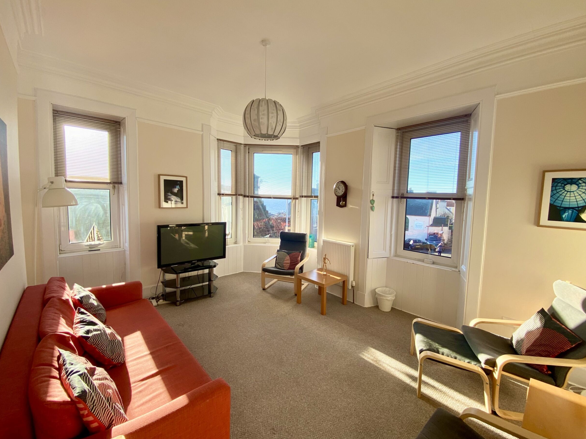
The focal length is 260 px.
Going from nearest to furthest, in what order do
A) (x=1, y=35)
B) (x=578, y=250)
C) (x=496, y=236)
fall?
(x=1, y=35)
(x=578, y=250)
(x=496, y=236)

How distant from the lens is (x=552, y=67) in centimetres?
213

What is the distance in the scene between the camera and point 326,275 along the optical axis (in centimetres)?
377

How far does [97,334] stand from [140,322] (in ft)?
2.19

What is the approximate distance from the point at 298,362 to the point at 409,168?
2756mm

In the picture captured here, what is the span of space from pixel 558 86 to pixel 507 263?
1543mm

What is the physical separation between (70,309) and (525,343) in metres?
3.26

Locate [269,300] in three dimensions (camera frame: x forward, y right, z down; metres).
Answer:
(3.78, -0.34, 1.18)

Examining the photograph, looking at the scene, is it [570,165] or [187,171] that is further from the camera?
[187,171]

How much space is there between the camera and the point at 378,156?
350 centimetres

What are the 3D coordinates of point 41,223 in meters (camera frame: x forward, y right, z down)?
(2.93, -2.77, 0.04)

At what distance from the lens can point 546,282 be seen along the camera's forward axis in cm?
219

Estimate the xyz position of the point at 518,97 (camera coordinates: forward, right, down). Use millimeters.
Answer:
(2294, 2025, -1097)

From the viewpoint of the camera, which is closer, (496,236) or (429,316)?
(496,236)

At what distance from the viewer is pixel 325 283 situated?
3415 millimetres

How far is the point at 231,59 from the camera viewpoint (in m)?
2.72

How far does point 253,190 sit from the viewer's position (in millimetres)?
5065

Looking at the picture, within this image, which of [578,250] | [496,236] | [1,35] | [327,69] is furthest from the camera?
[327,69]

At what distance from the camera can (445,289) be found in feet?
9.97

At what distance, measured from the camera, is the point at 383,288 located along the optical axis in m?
3.61

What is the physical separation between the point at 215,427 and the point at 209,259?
2900mm

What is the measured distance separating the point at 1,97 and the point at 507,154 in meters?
3.86

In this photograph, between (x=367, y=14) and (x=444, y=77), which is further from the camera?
(x=444, y=77)
